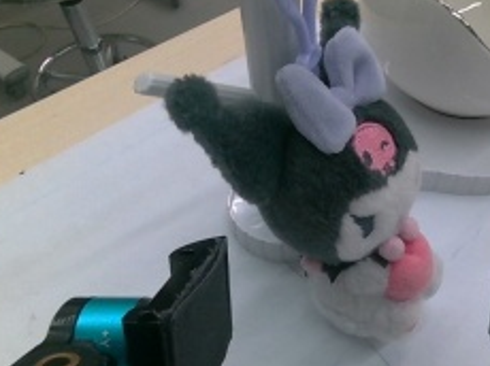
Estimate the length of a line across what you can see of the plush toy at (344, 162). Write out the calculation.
True size ≈ 6.1 cm
Edge pixels: (266, 223), (402, 117)
Size in the image = √((402 - 266)² + (223 - 117)²) = 172 px
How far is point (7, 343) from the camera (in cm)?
20.8
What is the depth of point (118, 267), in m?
0.23
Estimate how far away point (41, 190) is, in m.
0.26
